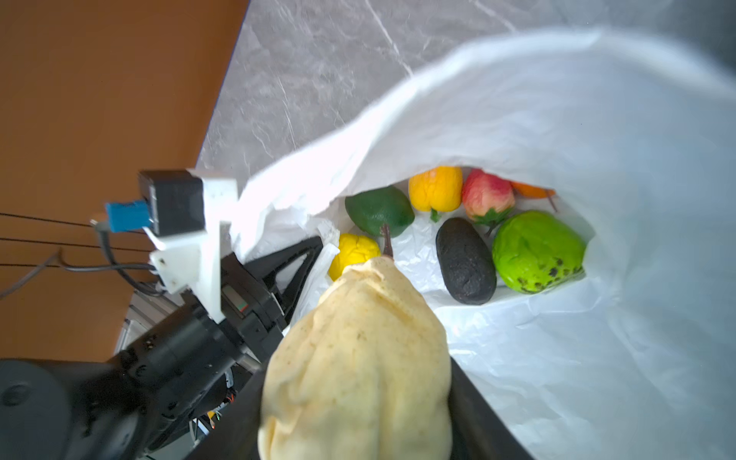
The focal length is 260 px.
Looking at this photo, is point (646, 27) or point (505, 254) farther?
point (646, 27)

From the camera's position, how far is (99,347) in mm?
527

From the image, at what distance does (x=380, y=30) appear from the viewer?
419 mm

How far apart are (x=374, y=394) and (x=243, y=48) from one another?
2.239 feet

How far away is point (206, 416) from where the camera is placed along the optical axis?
16.38 inches

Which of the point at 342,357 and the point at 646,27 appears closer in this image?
the point at 342,357

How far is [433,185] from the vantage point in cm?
27.1

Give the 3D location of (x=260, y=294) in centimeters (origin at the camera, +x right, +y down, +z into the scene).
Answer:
(-7.4, 4.7, 19.0)

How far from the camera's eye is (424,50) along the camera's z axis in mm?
380

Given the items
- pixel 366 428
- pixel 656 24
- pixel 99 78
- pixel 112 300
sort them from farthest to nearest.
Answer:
pixel 112 300 → pixel 99 78 → pixel 656 24 → pixel 366 428

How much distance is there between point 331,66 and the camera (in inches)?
17.64

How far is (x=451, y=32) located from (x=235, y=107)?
1.383 feet

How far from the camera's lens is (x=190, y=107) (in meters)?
0.557

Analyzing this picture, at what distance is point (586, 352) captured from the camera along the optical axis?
24.9 centimetres

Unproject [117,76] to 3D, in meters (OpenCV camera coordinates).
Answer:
(-0.434, -0.248, 0.458)

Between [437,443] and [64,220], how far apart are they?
2.146 feet

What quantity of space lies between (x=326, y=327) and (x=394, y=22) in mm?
470
